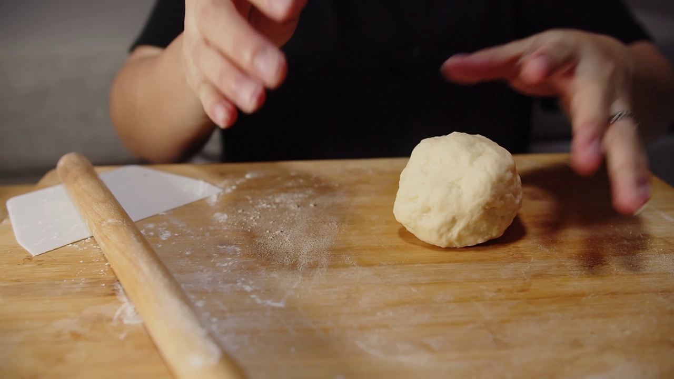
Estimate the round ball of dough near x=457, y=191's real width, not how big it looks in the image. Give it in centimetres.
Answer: ~7.1 centimeters
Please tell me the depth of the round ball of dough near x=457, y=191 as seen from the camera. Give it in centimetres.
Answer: ~35.2 centimeters
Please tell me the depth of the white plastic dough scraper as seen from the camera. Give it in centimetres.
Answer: ~43.2 centimeters
